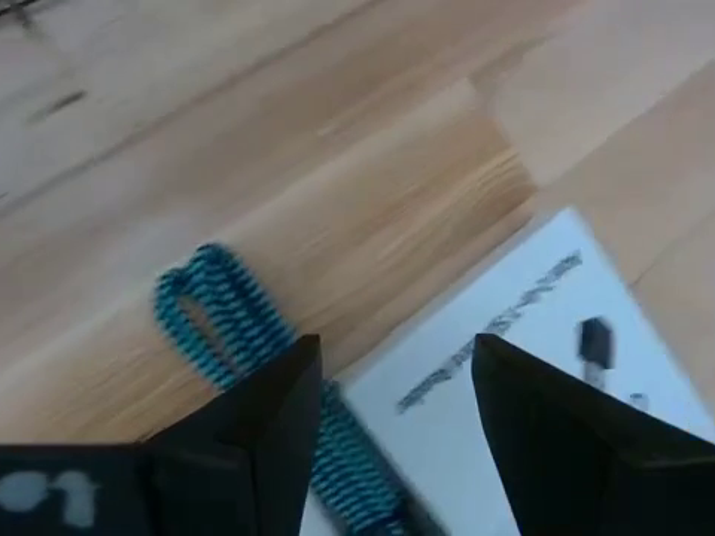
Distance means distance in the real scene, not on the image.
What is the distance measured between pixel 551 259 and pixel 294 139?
81mm

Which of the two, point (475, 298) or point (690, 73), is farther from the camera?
point (690, 73)

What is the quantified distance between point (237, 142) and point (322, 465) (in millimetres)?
89

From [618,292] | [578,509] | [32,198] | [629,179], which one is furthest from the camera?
[629,179]

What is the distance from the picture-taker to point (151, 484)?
0.036 metres

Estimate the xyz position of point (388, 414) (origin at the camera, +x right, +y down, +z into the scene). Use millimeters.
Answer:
(8, 38, 125)

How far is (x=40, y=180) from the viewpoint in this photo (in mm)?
121

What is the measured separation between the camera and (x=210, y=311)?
0.395ft

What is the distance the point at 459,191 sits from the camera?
14.9cm

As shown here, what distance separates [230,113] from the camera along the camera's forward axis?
13.4 cm

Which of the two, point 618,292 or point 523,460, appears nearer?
point 523,460

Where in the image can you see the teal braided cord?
(221,310)

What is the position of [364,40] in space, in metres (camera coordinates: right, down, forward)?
(0.002, -0.069, 0.146)

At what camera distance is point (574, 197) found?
158mm

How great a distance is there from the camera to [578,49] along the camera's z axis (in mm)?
164

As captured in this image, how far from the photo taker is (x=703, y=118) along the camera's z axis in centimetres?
17.4

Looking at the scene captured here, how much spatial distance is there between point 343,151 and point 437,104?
0.034m

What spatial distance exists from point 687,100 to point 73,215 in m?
0.204
